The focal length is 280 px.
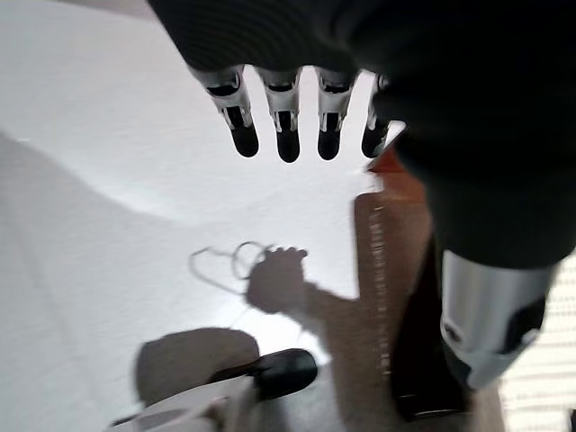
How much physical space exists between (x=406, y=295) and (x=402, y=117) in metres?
0.535

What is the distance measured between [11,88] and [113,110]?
212 mm

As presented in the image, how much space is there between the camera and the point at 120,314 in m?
0.472

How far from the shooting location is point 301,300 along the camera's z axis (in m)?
0.520

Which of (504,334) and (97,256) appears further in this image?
(97,256)

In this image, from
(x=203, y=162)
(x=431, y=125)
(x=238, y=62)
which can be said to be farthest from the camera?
(x=203, y=162)

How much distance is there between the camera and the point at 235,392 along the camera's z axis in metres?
0.322

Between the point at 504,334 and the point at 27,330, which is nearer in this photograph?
the point at 504,334

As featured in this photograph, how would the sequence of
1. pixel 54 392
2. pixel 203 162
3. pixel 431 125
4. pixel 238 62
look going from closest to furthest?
pixel 431 125
pixel 238 62
pixel 54 392
pixel 203 162

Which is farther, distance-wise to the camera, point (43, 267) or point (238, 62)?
point (43, 267)

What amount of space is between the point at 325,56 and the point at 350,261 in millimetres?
497

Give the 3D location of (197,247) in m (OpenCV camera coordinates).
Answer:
(-0.179, 0.029, 0.521)

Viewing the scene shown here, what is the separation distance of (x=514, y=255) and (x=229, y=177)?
54.6 centimetres

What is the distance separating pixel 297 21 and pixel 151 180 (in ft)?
1.826

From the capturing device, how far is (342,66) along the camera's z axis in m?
0.084

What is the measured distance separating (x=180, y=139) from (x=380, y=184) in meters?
0.430

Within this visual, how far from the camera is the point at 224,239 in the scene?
1.744ft

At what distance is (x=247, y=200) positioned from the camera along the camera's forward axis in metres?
0.561

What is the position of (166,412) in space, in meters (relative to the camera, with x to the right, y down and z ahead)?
(-0.127, 0.179, 0.282)

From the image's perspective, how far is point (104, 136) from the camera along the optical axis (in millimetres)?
561

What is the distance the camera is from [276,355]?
1.596 feet

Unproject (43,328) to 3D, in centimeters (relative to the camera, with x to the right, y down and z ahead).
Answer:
(-40.1, 15.3, 45.1)

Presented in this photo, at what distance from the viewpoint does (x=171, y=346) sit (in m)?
0.471
